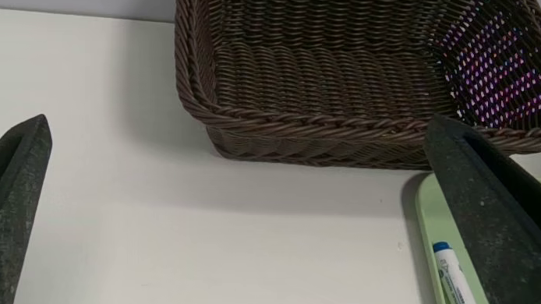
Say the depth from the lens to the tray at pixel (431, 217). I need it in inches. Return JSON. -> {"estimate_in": 17.1}
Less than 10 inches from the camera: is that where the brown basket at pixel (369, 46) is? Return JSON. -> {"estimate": false}
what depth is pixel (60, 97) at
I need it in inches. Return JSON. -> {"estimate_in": 17.1}
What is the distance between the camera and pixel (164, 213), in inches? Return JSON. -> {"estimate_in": 15.4}
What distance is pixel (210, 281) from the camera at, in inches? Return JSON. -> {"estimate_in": 14.6}
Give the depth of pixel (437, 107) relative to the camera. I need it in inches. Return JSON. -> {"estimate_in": 19.6}
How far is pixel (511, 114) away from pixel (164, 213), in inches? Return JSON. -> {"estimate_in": 11.7}
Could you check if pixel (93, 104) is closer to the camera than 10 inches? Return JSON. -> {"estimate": false}
